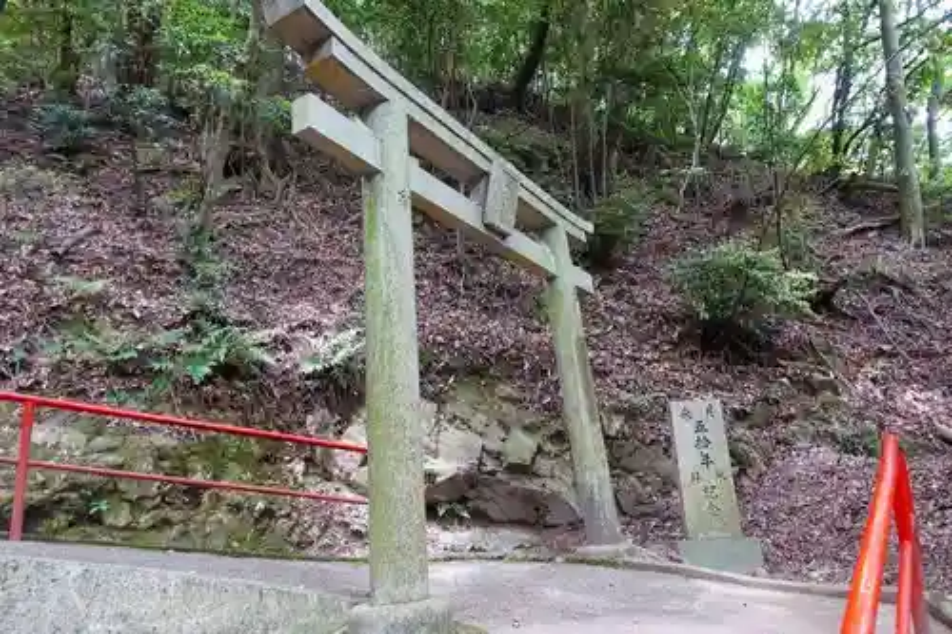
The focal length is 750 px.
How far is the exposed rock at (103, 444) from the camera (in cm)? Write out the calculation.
Opposite edges: (88, 444), (121, 444)
True size ≈ 28.1 cm
Size in the image = 121 − 88 = 33 px
Depth = focal length × true size / size in the image = 750 × 28.1 / 33 = 638.6 cm
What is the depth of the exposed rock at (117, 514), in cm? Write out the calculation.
Opposite edges: (100, 516), (133, 516)
True size ≈ 26.7 cm
Size in the image = 133 − 100 = 33 px
Depth = focal length × true size / size in the image = 750 × 26.7 / 33 = 606.8 cm
